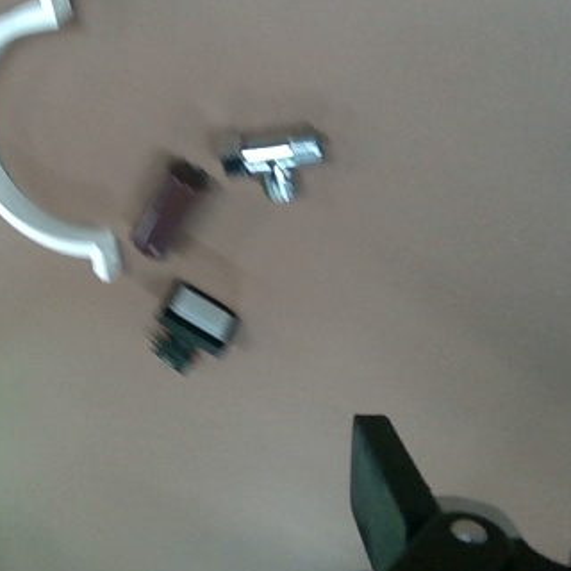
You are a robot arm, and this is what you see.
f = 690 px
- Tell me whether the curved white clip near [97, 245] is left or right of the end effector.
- Left.
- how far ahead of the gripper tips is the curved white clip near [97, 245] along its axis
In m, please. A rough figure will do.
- 0.30m.
